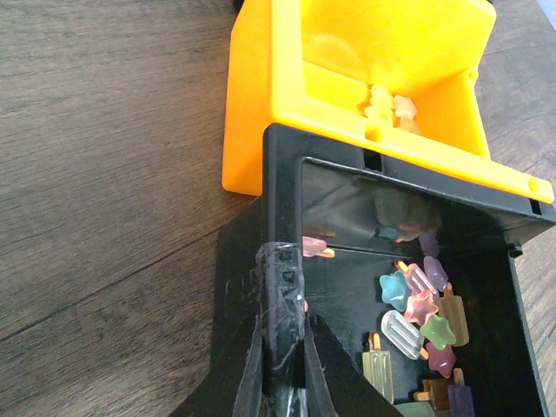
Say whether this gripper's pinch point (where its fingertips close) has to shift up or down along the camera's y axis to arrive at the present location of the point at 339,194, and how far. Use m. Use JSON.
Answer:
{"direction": "up", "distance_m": 0.041}

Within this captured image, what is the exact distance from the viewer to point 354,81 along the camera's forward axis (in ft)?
0.748

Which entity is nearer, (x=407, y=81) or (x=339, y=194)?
(x=339, y=194)

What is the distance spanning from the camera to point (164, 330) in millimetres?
136

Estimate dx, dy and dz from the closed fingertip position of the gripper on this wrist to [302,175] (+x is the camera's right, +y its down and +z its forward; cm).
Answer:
(0.6, -4.5, 0.8)

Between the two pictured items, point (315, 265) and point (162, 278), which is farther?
point (315, 265)

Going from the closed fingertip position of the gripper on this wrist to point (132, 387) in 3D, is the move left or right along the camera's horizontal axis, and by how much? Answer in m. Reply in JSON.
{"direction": "left", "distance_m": 0.056}

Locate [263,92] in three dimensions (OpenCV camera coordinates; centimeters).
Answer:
(-0.6, -3.9, 11.1)

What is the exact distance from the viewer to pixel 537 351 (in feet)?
0.819

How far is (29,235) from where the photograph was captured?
0.408 ft

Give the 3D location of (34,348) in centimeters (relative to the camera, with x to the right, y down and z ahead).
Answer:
(-8.4, 4.7, 11.5)

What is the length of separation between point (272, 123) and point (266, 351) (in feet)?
0.193

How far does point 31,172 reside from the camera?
0.131m

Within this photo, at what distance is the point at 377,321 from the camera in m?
0.182

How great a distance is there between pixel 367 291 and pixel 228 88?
13.0 cm

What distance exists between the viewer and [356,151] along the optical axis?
0.104 m

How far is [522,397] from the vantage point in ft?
0.551

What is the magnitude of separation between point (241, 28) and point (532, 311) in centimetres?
29.1

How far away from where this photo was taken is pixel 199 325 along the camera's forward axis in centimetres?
14.3

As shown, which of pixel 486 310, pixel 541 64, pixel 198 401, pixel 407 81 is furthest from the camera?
pixel 541 64

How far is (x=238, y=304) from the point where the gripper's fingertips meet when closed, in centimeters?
2.3

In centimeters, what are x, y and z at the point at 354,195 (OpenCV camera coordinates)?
(2.5, -0.6, 11.7)

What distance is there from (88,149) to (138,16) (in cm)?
8.3

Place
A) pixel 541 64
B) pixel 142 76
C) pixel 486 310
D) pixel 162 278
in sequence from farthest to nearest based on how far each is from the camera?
pixel 541 64, pixel 486 310, pixel 142 76, pixel 162 278

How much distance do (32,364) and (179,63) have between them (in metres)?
0.148

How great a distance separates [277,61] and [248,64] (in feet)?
0.136

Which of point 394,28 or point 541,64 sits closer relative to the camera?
point 394,28
